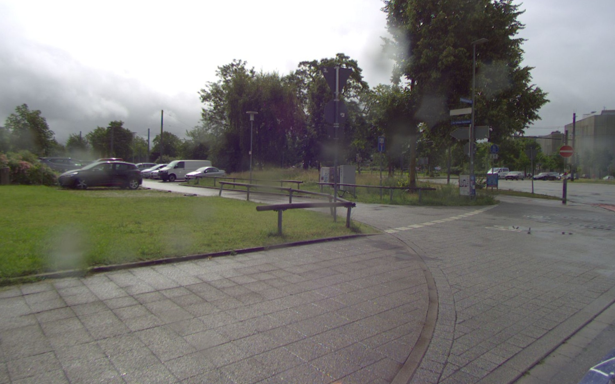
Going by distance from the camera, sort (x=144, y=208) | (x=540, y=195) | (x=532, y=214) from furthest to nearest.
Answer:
(x=540, y=195), (x=532, y=214), (x=144, y=208)

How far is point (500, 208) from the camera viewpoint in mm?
15567

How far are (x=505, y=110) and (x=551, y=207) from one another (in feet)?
44.7

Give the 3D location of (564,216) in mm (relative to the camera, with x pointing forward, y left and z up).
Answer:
(13902, -8280, -733)

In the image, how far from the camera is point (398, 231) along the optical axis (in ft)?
30.3

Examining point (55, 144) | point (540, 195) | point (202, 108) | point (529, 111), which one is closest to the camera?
point (540, 195)

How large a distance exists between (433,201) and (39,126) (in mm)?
32585

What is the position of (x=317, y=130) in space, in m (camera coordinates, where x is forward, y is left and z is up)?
(36.62, -0.82, 5.36)

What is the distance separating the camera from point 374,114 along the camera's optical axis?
19.7 meters

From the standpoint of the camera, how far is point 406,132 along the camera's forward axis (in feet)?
72.1

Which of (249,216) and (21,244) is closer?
(21,244)

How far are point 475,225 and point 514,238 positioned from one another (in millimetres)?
1672

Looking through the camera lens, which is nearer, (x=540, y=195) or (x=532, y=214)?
(x=532, y=214)

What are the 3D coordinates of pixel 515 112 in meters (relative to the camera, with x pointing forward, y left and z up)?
(30.03, -14.77, 5.49)

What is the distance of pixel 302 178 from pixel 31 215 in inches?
775

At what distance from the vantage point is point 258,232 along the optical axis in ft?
24.8

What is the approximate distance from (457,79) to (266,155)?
2347 centimetres

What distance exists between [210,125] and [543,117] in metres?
36.1

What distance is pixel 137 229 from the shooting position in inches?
284

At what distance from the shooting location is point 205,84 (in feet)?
162

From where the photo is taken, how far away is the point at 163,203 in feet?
41.1

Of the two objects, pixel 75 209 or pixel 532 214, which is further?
pixel 532 214

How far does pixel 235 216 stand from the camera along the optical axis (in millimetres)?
9556
